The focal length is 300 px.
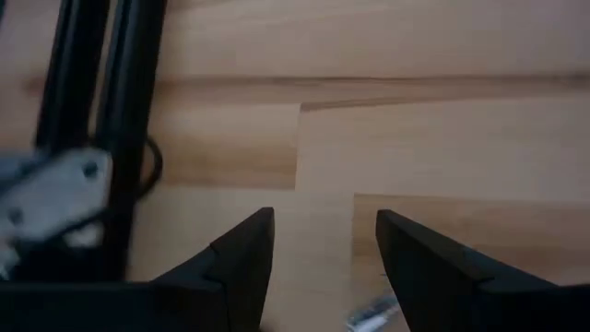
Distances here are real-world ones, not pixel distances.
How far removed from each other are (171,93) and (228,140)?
0.055m

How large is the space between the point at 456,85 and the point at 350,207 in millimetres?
74

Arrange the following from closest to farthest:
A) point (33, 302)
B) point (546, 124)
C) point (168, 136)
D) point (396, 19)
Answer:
point (33, 302), point (546, 124), point (396, 19), point (168, 136)

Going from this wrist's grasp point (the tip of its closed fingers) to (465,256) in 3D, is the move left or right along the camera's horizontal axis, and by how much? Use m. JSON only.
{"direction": "right", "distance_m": 0.028}

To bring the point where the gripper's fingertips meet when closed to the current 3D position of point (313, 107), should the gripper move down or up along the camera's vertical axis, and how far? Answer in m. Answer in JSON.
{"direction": "up", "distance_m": 0.051}

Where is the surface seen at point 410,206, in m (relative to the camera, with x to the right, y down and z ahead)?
(0.051, 0.017, 0.134)

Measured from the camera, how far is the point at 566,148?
118 mm

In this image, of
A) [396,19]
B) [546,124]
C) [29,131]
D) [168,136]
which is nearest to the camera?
[546,124]

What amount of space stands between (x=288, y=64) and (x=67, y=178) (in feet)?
0.474

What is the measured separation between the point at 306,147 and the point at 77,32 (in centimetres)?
18.1

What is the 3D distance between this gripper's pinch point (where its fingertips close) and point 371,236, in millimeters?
39

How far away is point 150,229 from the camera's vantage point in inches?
7.05

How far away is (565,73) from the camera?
0.401ft

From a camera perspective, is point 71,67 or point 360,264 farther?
point 71,67

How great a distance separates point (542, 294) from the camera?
0.043 meters

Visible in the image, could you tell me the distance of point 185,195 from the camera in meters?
0.175

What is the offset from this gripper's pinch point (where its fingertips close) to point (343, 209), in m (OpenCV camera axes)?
(0.012, 0.001, 0.034)

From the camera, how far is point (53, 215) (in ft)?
0.564

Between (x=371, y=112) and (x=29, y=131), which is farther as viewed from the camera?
(x=29, y=131)

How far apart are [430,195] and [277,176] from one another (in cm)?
7.5

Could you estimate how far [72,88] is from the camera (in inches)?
7.59

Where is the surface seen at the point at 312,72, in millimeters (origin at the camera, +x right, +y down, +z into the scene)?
(8, -52, 160)

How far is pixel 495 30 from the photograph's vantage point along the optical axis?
13.3 cm

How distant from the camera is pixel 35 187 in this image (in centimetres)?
17.7

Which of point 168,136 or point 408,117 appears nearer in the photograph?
point 408,117

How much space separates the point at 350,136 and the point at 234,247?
0.305 feet

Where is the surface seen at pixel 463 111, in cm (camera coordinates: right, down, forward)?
(7.4, -2.6, 13.3)
